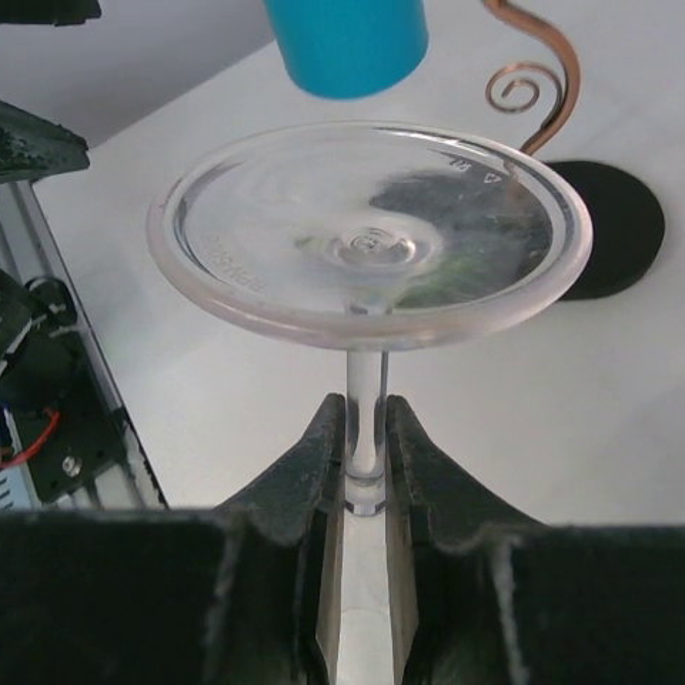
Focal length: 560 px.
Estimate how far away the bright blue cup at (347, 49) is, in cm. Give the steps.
Actual size ≈ 7.6 cm
Edge pixels: (280, 49), (425, 49)
Size in pixels = 425 - 280 = 145 px
Depth = focal length * actual size / size in pixels = 560 * 7.6 / 145 = 29.4 cm
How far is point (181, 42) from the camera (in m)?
0.622
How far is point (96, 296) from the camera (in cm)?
49.3
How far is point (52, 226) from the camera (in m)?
0.544
